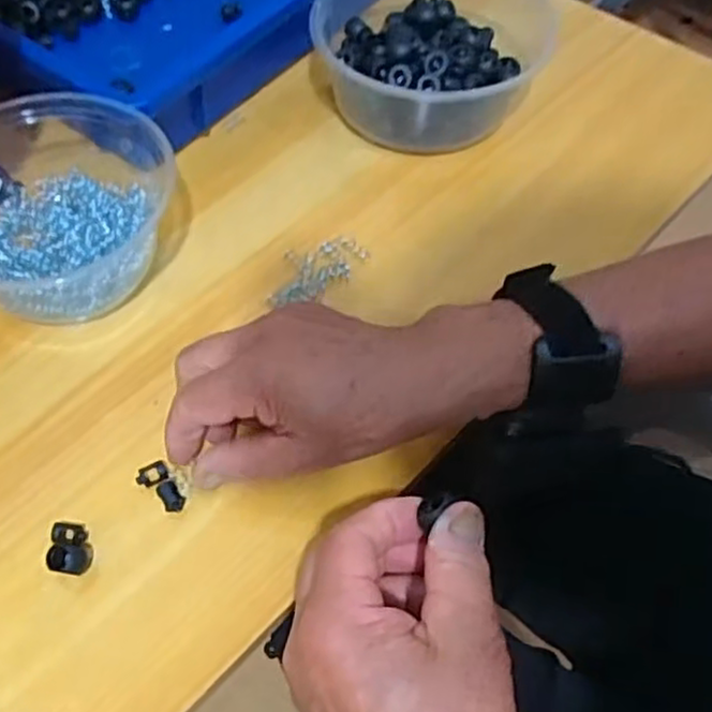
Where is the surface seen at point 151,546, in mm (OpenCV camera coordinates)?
(-93, 87, 325)

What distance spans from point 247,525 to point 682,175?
0.351m

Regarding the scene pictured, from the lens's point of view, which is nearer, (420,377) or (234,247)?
(420,377)

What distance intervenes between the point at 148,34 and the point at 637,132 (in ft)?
1.121

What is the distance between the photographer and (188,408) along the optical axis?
0.316m

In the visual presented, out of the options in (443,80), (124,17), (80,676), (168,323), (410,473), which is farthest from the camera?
(124,17)

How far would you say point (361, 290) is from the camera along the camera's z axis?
423 millimetres

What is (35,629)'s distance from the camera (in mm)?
299

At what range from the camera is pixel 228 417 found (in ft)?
1.023

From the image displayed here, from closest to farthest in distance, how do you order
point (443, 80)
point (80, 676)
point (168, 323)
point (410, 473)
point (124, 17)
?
point (80, 676) → point (410, 473) → point (168, 323) → point (443, 80) → point (124, 17)

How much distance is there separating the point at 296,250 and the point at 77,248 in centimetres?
12.2

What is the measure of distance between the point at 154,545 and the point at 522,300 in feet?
0.637

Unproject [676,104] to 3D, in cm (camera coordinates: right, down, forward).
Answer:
(20.6, -16.0, 53.9)

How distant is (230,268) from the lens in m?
0.428

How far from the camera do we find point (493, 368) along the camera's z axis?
1.034 ft

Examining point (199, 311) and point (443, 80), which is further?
point (443, 80)

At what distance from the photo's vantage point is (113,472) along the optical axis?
0.347 metres

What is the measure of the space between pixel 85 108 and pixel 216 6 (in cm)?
18.6

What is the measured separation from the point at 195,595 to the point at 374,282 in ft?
0.659

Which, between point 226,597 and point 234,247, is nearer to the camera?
point 226,597

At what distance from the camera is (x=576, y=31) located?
1.853ft

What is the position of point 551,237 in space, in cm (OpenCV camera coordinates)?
(11.2, -6.6, 46.2)

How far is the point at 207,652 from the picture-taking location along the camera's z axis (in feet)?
0.985
